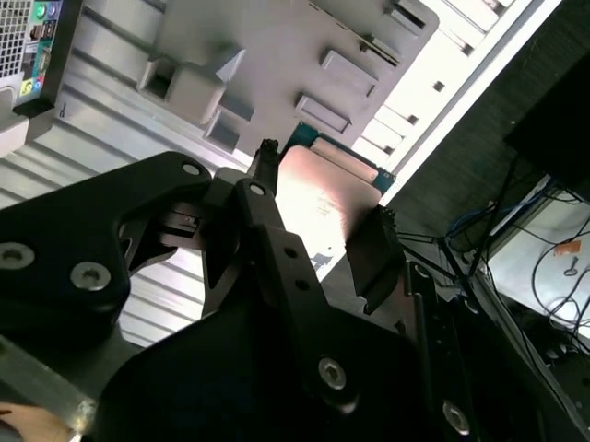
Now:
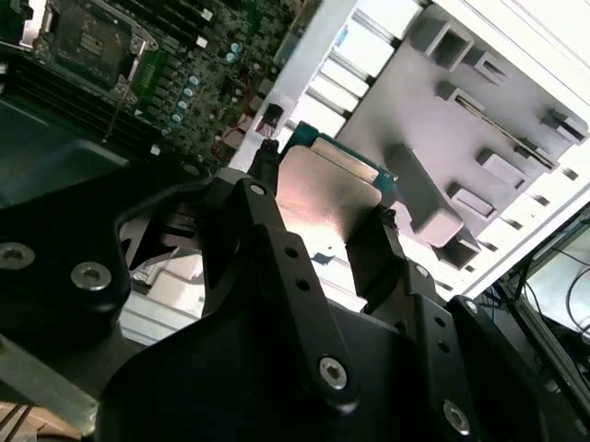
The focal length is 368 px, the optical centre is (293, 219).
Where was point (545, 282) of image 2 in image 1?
[508, 262]
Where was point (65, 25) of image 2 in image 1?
out of view
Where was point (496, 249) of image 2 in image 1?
hidden
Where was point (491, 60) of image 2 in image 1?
out of view
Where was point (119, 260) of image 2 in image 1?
on the gripper
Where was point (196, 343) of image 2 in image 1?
on the gripper
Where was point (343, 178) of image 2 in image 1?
moved
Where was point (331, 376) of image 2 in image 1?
on the gripper
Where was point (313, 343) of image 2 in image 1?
on the gripper
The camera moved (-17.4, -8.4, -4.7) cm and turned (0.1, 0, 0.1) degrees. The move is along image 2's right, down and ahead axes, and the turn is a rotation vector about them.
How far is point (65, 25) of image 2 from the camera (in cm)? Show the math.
In image 1: out of view, so can't triangulate
Depth ≈ 31.4 cm
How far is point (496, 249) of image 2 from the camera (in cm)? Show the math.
In image 1: hidden, so can't triangulate
Depth ≈ 46.7 cm
